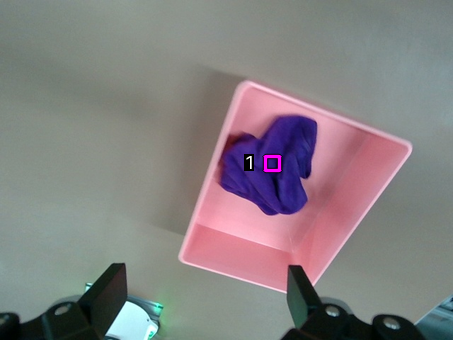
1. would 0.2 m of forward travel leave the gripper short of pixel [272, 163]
yes
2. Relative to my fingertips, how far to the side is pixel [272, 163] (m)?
0.087 m to the right
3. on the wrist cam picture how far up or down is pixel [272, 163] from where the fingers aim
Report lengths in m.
0.038 m up
